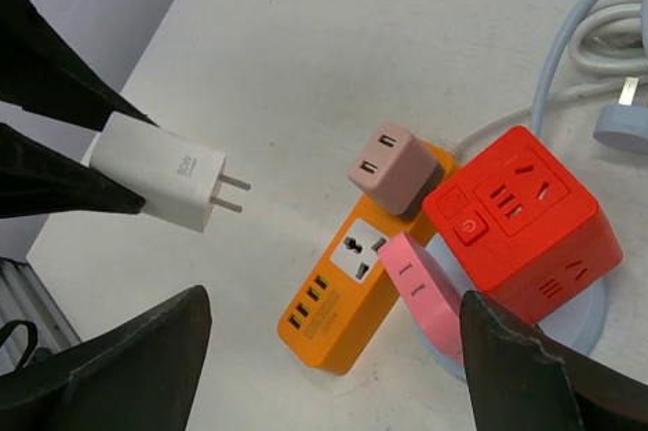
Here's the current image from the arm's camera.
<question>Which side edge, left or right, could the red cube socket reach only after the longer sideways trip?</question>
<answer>Left</answer>
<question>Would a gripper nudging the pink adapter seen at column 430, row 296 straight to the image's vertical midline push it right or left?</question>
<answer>Left</answer>
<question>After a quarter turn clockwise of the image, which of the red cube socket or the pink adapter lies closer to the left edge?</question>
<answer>The pink adapter</answer>
